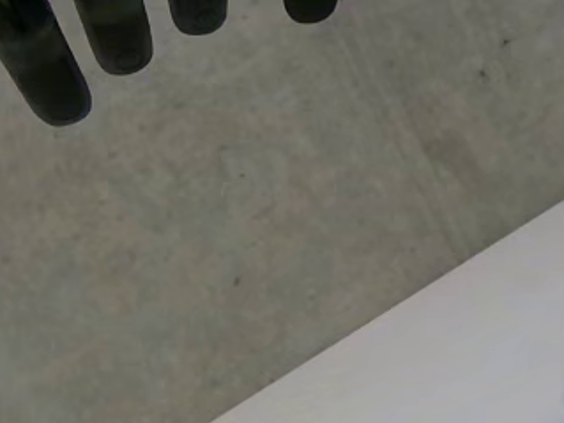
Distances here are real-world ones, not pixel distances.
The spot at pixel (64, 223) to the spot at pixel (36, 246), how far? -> ~3.1 cm.
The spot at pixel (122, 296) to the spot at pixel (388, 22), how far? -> ~35.1 cm.
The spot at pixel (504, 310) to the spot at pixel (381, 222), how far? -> ~18.4 cm.
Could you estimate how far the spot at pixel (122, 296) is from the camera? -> ~62.7 cm.
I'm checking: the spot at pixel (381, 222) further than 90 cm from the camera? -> No.
